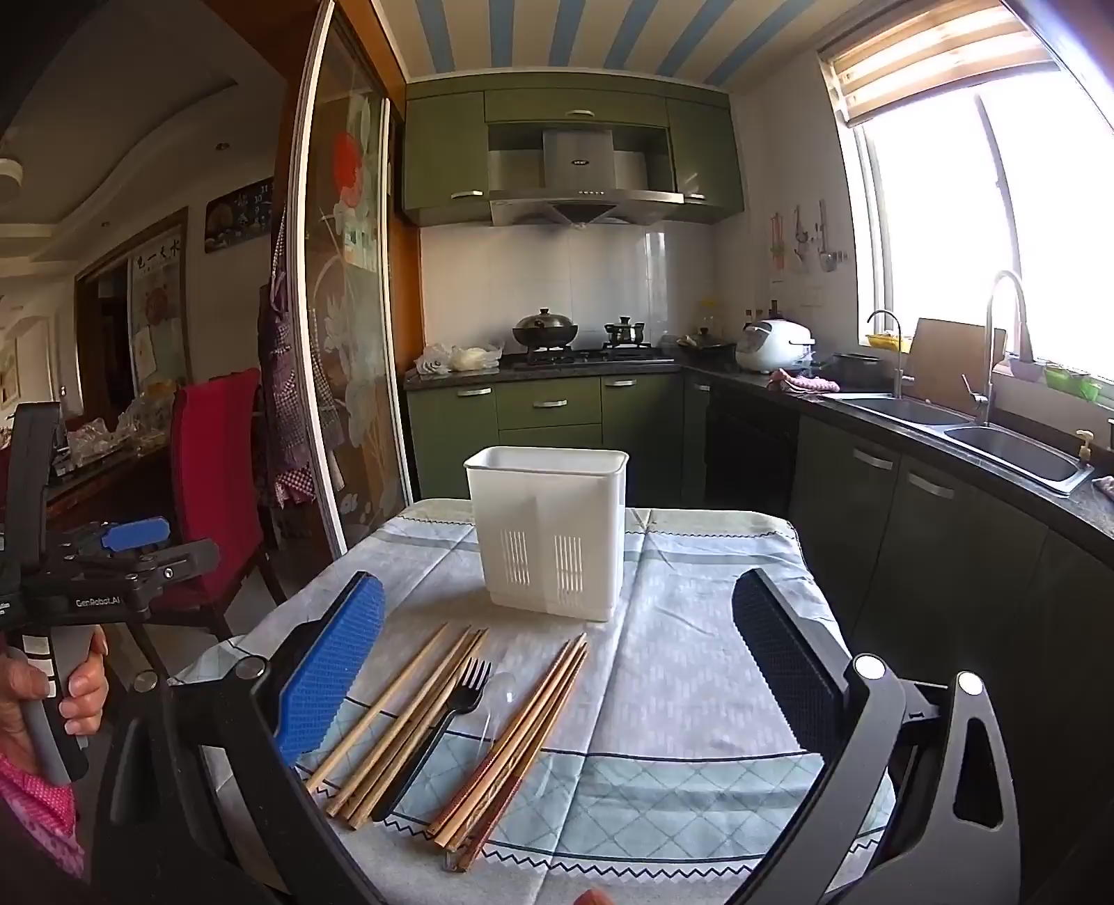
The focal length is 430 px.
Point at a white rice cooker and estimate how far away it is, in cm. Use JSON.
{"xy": [767, 347], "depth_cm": 147.0}
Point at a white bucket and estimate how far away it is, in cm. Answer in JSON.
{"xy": [551, 510], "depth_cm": 37.1}
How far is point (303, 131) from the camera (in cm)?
70.2
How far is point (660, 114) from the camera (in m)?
1.65
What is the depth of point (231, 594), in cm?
95.3
